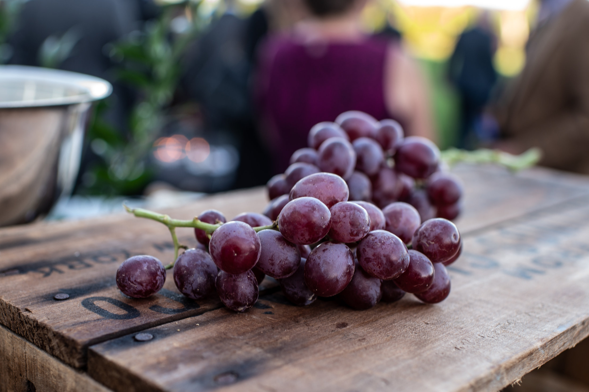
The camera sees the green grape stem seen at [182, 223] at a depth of 32.2cm.
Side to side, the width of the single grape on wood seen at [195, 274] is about 2.2cm.
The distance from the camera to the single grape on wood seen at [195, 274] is 32.7cm.
